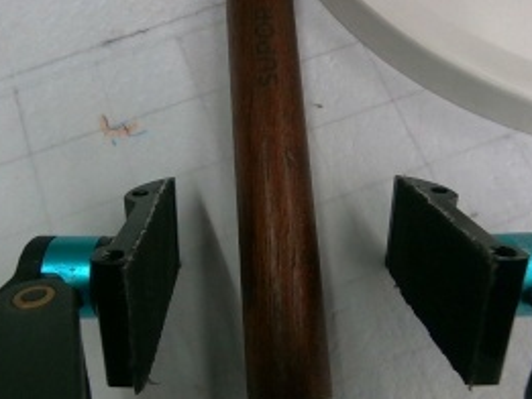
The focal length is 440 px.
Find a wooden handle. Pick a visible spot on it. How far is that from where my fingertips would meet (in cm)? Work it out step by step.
Where the fingertips would meet: pixel (274, 228), depth ≈ 11.2 cm
Wooden handle: pixel (282, 290), depth ≈ 8.9 cm
Forward = object depth - fingertip depth = 8.9 - 11.2 = -2.3 cm
Right of the fingertips ≈ 0.0 cm
Down from the fingertips ≈ 1.1 cm
Straight-line distance = sqrt(forward^2 + right^2 + down^2) = sqrt((-2.3)^2 + 0.0^2 + 1.1^2) = 2.5 cm
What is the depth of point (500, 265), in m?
0.061
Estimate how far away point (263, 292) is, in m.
0.090
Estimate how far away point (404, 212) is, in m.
0.083
